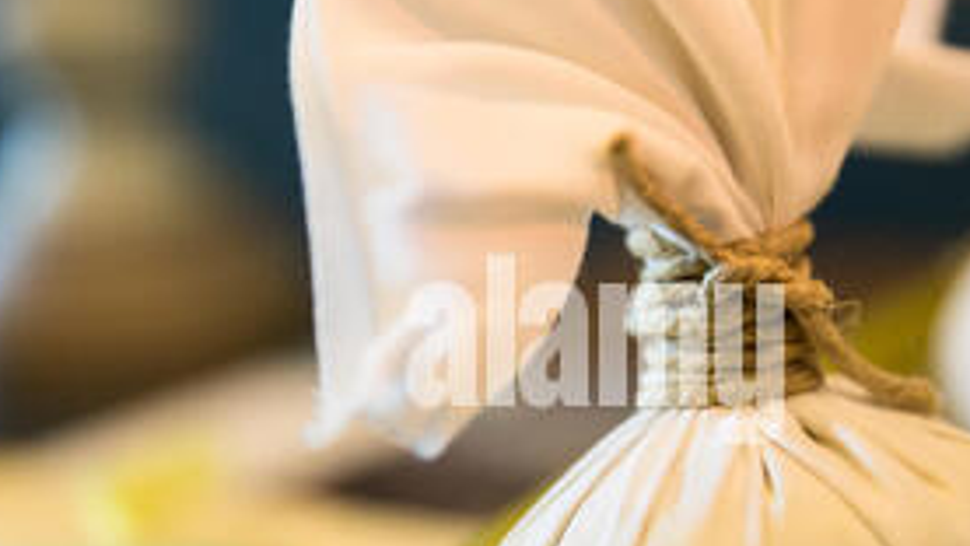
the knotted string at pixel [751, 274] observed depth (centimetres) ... 39.5
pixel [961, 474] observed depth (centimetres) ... 39.8
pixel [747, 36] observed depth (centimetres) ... 38.6
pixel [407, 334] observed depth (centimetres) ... 37.6
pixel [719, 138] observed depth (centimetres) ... 40.0
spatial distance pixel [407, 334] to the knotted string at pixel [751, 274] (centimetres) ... 5.7
